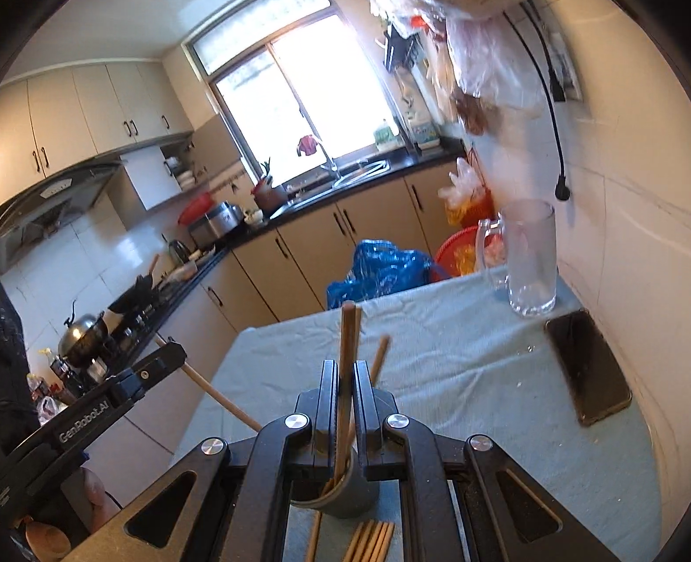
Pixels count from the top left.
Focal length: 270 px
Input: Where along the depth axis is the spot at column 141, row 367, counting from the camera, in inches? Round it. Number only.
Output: 5
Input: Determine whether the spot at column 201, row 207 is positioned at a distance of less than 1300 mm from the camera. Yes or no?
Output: no
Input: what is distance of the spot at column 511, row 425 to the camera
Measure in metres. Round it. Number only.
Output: 0.22
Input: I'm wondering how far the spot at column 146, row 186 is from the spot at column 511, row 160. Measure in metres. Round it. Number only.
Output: 1.82
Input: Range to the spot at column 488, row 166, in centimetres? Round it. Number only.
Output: 86
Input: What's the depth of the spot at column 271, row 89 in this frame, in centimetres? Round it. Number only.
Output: 158
